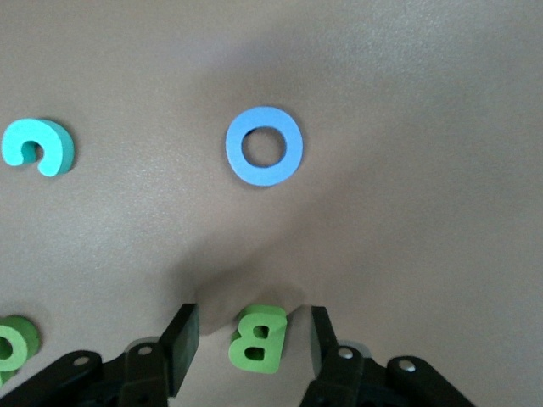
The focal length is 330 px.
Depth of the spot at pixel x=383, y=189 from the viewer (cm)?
About 14.9 centimetres
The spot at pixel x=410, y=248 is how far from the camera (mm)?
About 155 millimetres
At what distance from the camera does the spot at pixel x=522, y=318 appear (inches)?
About 6.5 inches
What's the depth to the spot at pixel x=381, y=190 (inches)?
About 5.9 inches
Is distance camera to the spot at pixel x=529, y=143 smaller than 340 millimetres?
Yep
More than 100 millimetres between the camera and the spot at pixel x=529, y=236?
Yep
